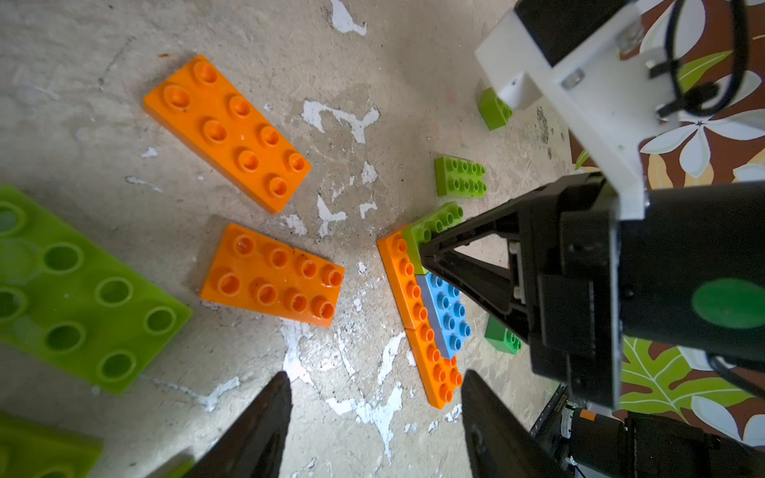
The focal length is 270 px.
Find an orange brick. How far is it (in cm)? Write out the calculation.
Pixel: (267, 277)
Endpoints: (214, 259), (335, 307)
Size in the image = √((335 − 214)² + (307 − 259)²) = 130 px
Real size ≈ 6.0 cm
Depth = focal length × real size ÷ size in the image = 270 × 6.0 ÷ 130 = 12.5 cm
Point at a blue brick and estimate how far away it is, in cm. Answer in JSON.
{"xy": [450, 326], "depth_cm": 19.5}
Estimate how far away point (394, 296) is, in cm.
18.6
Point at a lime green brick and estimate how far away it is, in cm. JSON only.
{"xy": [86, 316], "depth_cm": 8.5}
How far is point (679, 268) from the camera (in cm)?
8.7
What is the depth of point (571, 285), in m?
0.09
